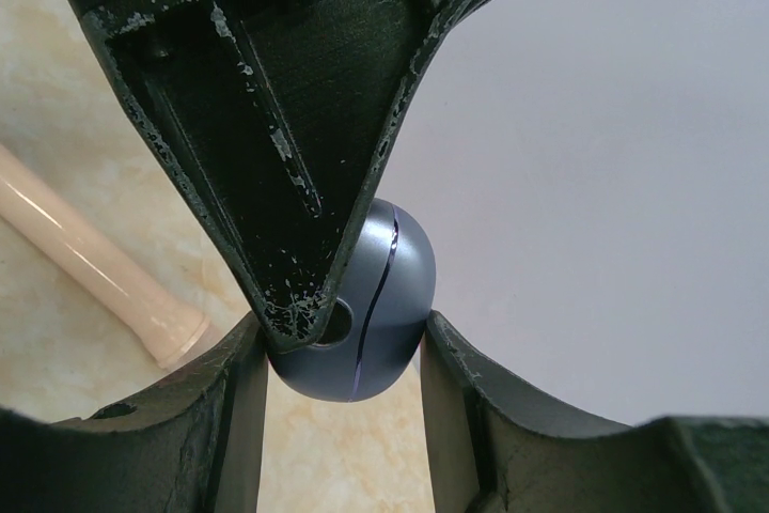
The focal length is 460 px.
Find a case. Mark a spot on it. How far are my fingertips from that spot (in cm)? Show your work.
Where the fingertips would meet: pixel (348, 323), depth: about 14.9 cm
Case: pixel (379, 310), depth: about 12.3 cm
Ahead = object depth - fingertip depth = 12.3 - 14.9 = -2.6 cm
Right of the fingertips: about 0.9 cm
Down from the fingertips: about -0.7 cm
Total distance = sqrt(ahead^2 + right^2 + down^2) = sqrt((-2.6)^2 + 0.9^2 + (-0.7)^2) = 2.8 cm
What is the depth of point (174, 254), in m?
0.393
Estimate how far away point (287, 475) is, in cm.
40.9
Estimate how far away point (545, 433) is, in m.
0.057
